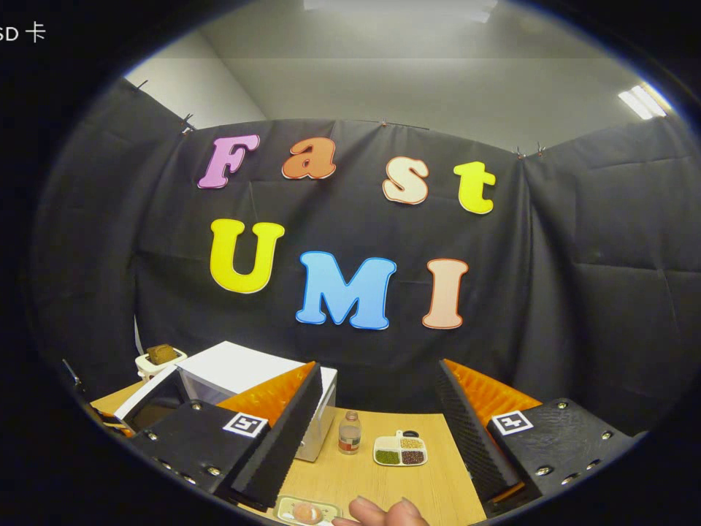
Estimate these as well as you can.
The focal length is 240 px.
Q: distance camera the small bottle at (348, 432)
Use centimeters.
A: 43.5 centimeters
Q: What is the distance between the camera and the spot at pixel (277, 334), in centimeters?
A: 77.8 centimeters
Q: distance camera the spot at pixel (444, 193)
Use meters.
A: 0.814 meters
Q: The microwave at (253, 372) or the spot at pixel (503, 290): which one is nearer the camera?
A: The microwave at (253, 372)
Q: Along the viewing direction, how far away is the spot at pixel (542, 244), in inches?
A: 26.1 inches
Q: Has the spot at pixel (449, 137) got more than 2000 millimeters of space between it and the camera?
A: No
